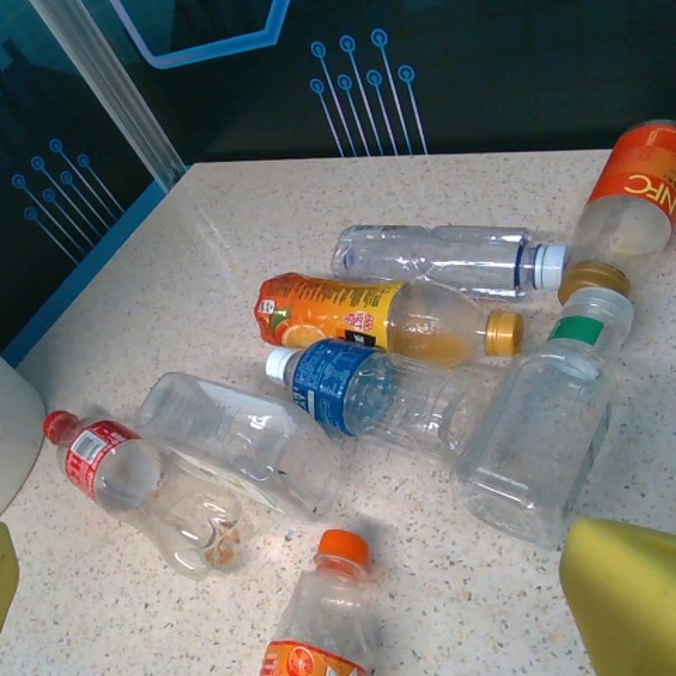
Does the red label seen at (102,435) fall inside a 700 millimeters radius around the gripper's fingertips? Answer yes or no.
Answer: yes
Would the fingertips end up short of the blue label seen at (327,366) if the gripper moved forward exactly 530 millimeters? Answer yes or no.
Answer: no
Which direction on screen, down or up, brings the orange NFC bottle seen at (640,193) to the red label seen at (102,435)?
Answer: down
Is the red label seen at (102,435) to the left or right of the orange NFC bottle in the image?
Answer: left
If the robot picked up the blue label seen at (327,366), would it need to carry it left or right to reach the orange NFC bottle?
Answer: right
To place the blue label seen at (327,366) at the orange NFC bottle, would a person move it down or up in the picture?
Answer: up
